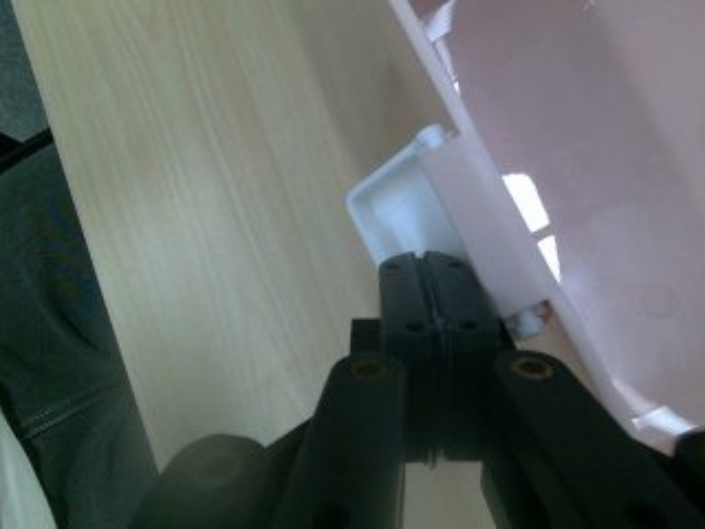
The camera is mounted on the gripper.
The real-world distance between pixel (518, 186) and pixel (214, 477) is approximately 0.177 m.
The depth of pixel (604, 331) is 0.191 m.
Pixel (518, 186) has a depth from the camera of 0.199 m.
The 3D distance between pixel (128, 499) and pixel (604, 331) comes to 0.314 m.
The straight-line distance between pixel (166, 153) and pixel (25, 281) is 0.172 m.
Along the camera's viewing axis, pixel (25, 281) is 0.332 m out.
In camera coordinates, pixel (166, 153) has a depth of 0.239 m.
